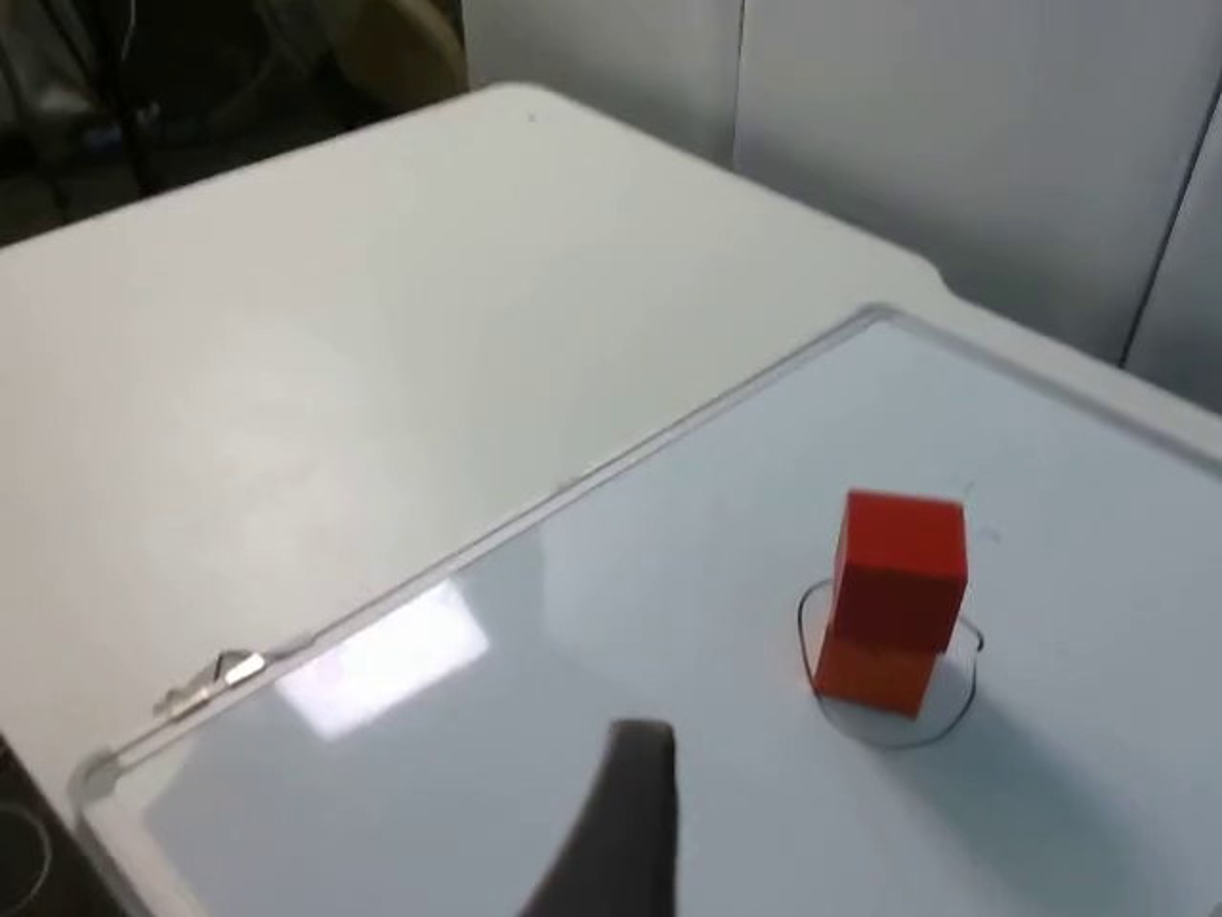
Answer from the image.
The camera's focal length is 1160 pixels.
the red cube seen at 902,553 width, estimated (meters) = 0.051
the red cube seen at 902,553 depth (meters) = 0.480
